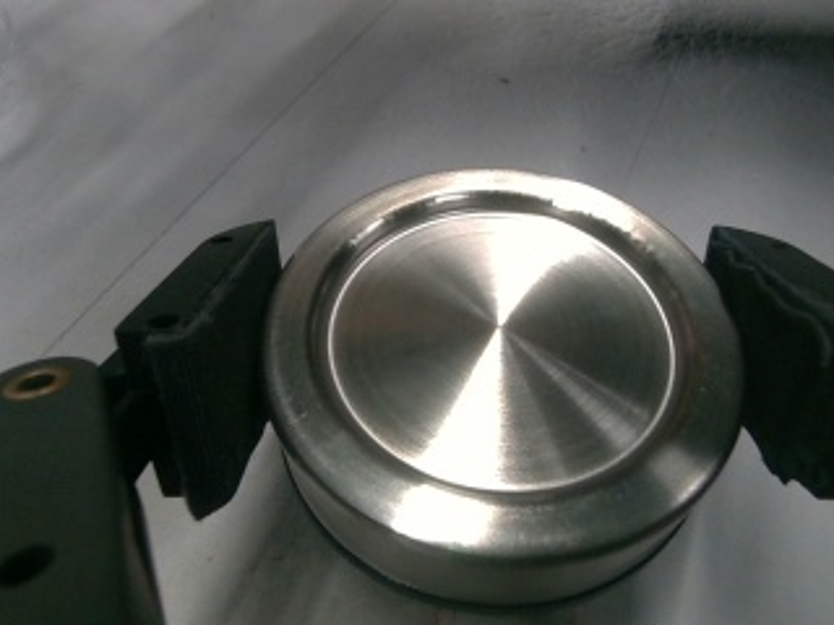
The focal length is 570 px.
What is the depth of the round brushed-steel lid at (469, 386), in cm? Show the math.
Physical span ≈ 6.4 cm
Opposite edges: (269, 386), (738, 386)
Apparent span = 738 - 269 = 469 px
Distance from the camera = focal length × physical span / apparent span = 570 × 6.4 / 469 = 7.8 cm
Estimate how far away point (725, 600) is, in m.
0.101
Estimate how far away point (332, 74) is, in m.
0.165
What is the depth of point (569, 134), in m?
0.161
